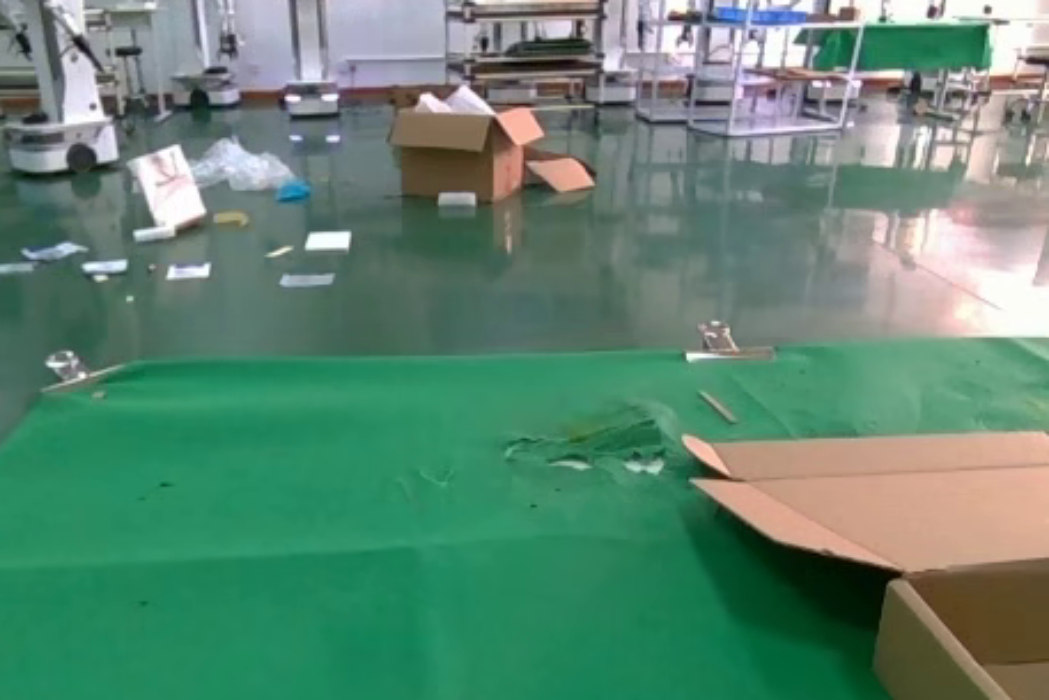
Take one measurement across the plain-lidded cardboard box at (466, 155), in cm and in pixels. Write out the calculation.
True size ≈ 54.5 cm
Opposite edges: (400, 157), (522, 154)
Size in pixels = √((522 - 400)² + (157 - 154)²) = 122 px
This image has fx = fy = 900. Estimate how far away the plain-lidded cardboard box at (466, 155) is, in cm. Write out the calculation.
Distance = focal length × true size / size in pixels = 900 × 54.5 / 122 = 402.0 cm
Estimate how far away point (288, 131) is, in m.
5.259
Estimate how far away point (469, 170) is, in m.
3.936
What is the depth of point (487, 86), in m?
5.025
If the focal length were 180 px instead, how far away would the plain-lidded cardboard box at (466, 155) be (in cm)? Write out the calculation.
Distance = focal length × true size / size in pixels = 180 × 54.5 / 122 = 80.4 cm
